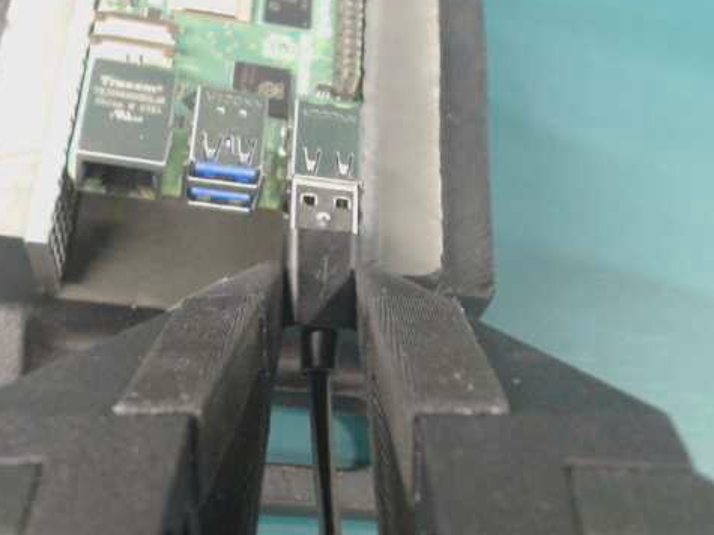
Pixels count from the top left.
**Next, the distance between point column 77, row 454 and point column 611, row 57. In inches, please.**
roughly 9.5 in

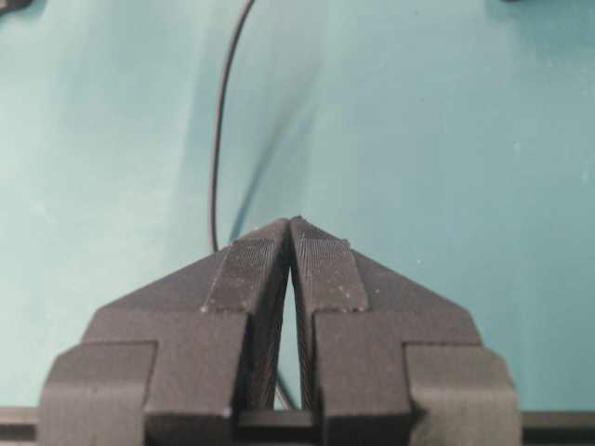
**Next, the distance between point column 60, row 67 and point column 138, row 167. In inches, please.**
roughly 5.0 in

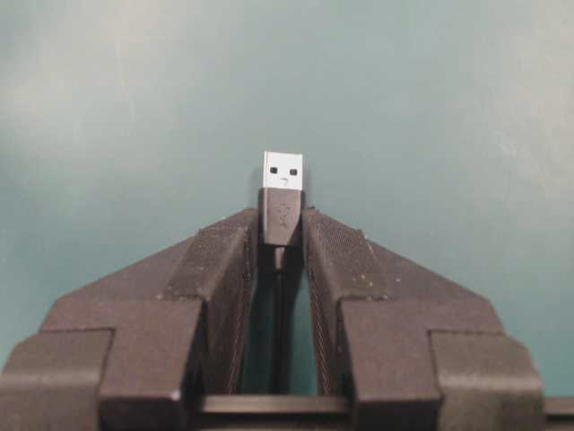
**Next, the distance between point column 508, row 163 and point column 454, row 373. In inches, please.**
roughly 4.3 in

